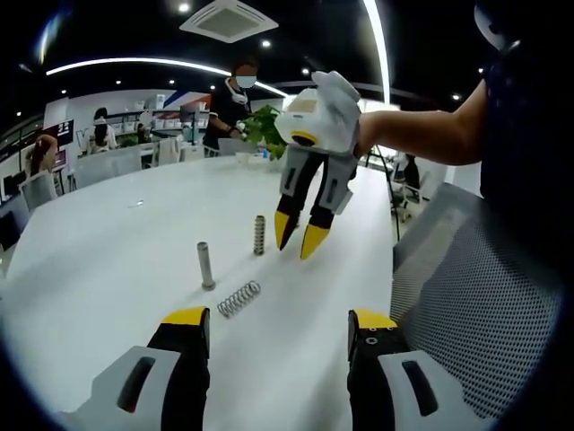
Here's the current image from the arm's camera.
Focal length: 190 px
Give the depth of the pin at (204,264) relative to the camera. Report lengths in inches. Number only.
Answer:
7.2
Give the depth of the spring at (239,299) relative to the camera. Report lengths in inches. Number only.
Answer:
7.5
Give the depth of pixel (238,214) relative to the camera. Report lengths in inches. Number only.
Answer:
15.7
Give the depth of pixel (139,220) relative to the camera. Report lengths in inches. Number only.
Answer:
12.7
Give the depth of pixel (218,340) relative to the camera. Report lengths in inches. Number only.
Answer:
5.6
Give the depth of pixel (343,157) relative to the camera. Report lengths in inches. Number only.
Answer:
7.5
